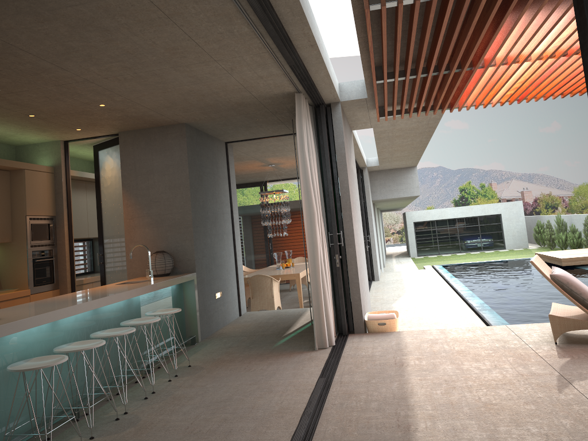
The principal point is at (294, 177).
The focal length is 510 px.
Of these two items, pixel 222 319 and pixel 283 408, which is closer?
pixel 283 408

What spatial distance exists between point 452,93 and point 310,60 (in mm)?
2005

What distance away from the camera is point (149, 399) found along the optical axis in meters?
4.41

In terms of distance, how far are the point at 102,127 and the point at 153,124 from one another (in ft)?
2.20

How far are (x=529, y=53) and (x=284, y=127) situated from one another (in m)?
4.04

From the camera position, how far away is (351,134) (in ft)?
27.5

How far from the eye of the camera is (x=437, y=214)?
30803 millimetres

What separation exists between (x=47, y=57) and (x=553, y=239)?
2788 centimetres

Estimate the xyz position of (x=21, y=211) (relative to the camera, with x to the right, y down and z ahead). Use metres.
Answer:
(-3.59, 0.44, 6.69)

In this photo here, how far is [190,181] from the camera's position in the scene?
22.9ft

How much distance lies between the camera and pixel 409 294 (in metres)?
11.2

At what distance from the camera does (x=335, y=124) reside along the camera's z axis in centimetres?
663

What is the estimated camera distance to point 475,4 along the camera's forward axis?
363 cm

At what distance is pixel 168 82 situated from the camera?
203 inches

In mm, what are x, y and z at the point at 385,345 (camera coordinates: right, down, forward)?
(1011, 1854, 5599)

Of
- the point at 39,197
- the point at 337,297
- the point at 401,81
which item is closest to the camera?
the point at 401,81

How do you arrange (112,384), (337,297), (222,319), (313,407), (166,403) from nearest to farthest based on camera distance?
(313,407)
(166,403)
(112,384)
(337,297)
(222,319)

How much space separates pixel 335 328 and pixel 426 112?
3.11 m

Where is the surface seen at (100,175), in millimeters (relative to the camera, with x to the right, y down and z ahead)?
(-2966, -29, 7790)

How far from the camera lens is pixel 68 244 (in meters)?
7.27

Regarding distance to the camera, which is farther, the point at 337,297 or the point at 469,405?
the point at 337,297

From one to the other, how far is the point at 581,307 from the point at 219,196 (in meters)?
5.20

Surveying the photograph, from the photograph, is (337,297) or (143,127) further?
(143,127)
